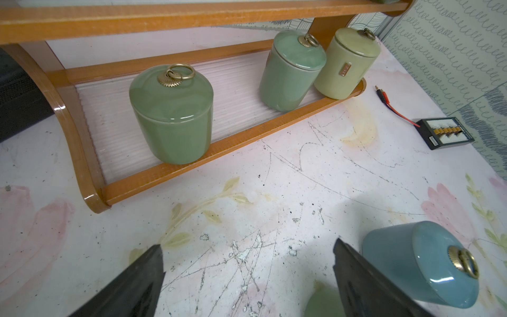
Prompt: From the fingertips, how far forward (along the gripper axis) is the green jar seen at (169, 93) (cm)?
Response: About 10.0 centimetres, forward only.

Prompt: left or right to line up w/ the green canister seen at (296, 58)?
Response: Right, no doubt.

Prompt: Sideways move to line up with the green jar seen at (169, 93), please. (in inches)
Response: Estimate: 2.8 inches to the left.

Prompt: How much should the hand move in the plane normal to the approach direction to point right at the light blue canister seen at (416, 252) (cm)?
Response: You'd move 17.2 centimetres to the right and 8.0 centimetres down.

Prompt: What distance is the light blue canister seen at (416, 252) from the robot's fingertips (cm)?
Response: 19.8 centimetres.

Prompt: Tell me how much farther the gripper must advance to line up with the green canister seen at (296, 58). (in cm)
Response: Roughly 19.9 centimetres ahead of the tips.

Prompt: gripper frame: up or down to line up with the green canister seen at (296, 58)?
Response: For pointing at the green canister seen at (296, 58), the required vertical shift in the gripper's own frame is up.

